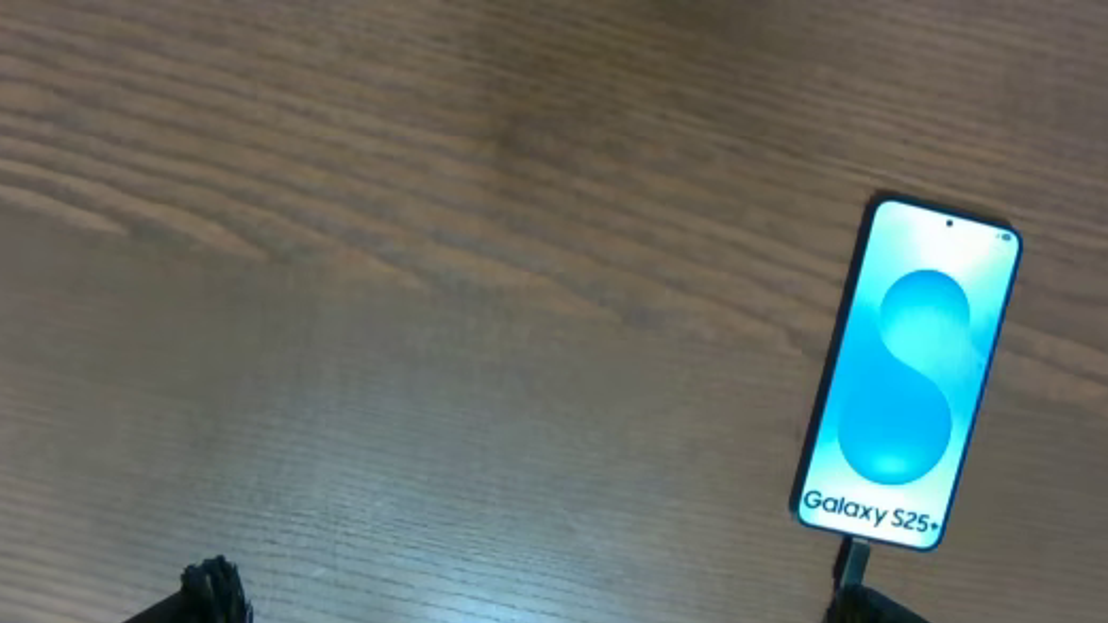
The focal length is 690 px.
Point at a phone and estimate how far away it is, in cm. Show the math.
Pixel: (938, 254)
Endpoints: (863, 537), (949, 208)
Apparent span = √((949 - 863)² + (537 - 208)²) = 340 px
Real span ≈ 15.8 cm
Depth = focal length · real span / apparent span = 690 · 15.8 / 340 = 32.1 cm
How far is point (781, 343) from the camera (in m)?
0.32
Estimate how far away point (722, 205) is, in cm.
31.6
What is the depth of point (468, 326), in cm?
31.3
